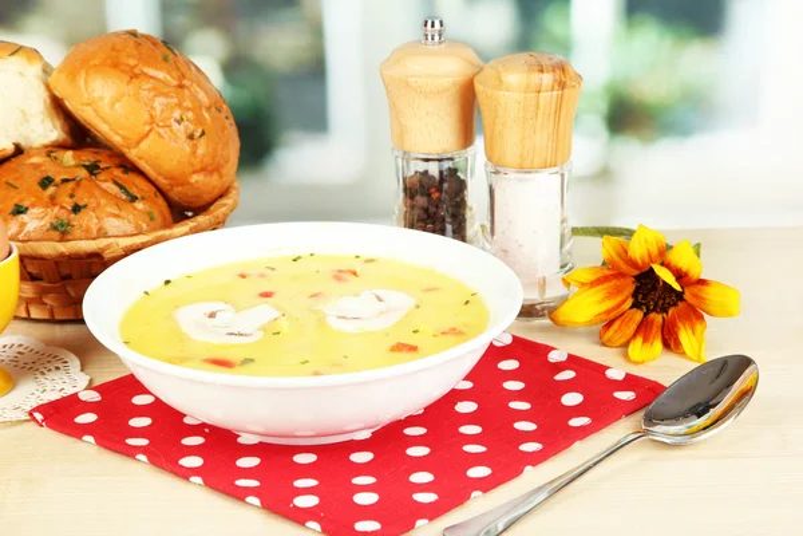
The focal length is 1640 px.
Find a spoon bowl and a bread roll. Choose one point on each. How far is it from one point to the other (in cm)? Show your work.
Spoon bowl: at (701, 401), depth ≈ 71.6 cm
Bread roll: at (153, 113), depth ≈ 82.3 cm
Gap in the image plane ≈ 29.0 cm
Depth gap = 82.3 - 71.6 = 10.7 cm
Distance = √(gap in the image plane² + depth gap²) = √(29.0² + 10.7²) = 30.9 cm
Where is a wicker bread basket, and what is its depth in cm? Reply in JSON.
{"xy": [90, 257], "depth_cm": 80.1}
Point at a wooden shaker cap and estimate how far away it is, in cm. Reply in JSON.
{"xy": [431, 97], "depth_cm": 82.5}
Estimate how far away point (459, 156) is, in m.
0.843
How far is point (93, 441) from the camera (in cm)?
70.6
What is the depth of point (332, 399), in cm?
64.9
